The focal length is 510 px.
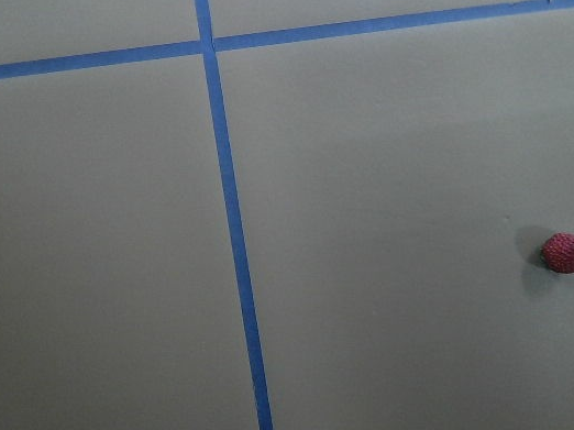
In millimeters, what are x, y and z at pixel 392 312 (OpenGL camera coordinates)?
(79, -74, -393)

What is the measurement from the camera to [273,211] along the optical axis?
14.99 inches

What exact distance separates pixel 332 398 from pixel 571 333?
7.65 inches

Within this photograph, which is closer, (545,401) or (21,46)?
(21,46)

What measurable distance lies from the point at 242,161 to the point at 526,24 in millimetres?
245

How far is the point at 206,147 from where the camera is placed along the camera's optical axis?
37.4cm

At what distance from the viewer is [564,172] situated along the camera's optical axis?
40.7 cm

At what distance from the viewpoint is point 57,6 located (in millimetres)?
360

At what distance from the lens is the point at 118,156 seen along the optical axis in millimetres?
367

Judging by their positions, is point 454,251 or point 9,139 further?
point 454,251

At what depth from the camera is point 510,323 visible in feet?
1.324

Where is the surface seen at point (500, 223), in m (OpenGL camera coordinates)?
(0.165, -0.007, -0.401)

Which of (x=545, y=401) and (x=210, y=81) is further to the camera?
(x=545, y=401)

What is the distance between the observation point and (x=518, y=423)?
1.330ft

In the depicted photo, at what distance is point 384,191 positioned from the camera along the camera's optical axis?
39.0cm

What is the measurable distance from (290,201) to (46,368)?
214 mm

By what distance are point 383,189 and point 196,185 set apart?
140 mm

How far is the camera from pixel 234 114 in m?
0.376

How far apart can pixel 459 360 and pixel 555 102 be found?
0.213 meters

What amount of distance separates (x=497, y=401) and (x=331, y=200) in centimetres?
20.2

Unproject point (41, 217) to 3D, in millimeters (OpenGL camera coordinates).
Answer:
(-177, -2, -361)
